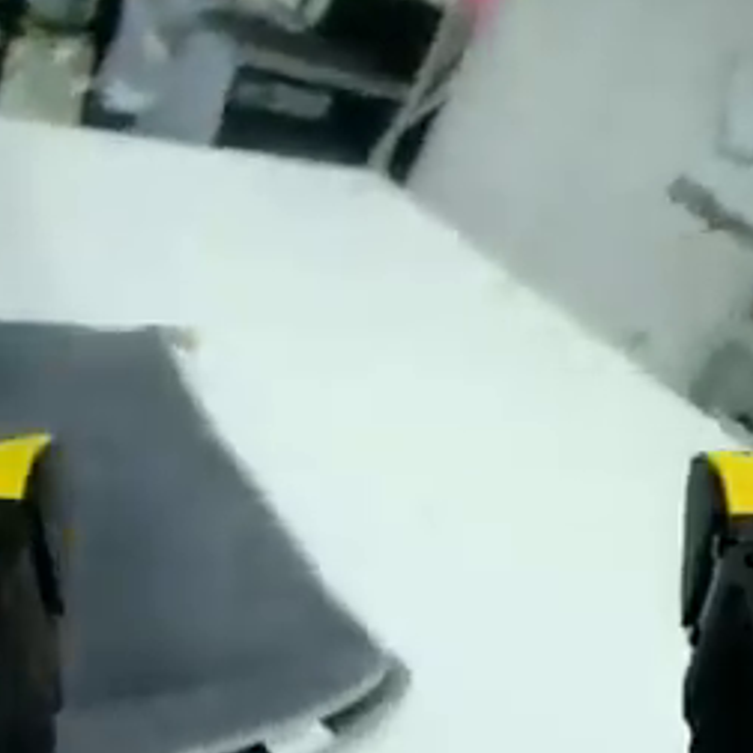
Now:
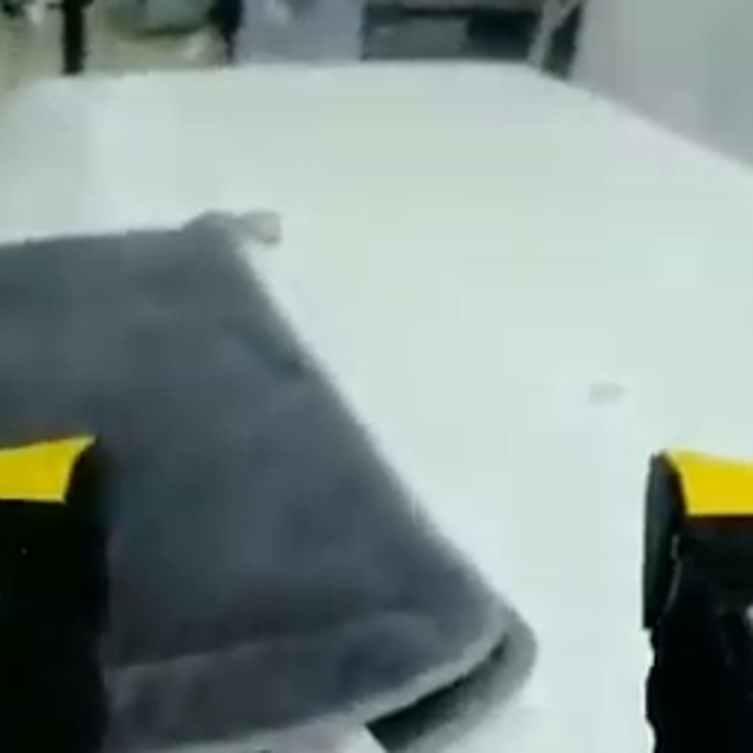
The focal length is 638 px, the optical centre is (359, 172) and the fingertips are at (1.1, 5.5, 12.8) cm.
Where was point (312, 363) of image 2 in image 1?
[232, 455]
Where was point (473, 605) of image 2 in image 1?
[360, 652]
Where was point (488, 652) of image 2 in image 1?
[375, 684]
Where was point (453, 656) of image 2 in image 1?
[349, 687]
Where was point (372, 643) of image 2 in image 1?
[282, 676]
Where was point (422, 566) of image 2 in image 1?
[322, 623]
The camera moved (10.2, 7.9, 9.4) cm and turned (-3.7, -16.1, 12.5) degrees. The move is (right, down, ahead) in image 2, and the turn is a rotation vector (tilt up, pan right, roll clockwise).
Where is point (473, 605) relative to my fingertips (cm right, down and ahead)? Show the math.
In image 1: (360, 652)
Lens distortion: too large to triangulate
Estimated depth ≈ 18.3 cm
Right of the camera ≈ 4.0 cm
Down from the camera ≈ 15.1 cm
Offset = (right, down, depth) - fingertips = (4.0, 15.1, 18.3) - (1.1, 5.5, 12.8) = (2.9, 9.6, 5.5) cm
Between the fingers? no
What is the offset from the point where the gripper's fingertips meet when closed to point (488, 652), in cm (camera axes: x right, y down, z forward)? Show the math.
In image 1: (375, 684)
Lens distortion: too large to triangulate
Estimated depth ≈ 16.2 cm
Right of the camera ≈ 4.2 cm
Down from the camera ≈ 15.8 cm
Offset = (right, down, depth) - fingertips = (4.2, 15.8, 16.2) - (1.1, 5.5, 12.8) = (3.1, 10.3, 3.4) cm
Between the fingers? no
